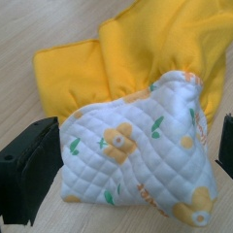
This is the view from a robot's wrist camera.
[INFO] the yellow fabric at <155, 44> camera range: 14.6 centimeters
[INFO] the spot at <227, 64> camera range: 22.8 centimeters
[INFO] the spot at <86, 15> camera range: 26.2 centimeters
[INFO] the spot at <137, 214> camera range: 17.0 centimeters
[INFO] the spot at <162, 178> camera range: 11.9 centimeters
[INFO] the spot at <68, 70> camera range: 18.3 centimeters
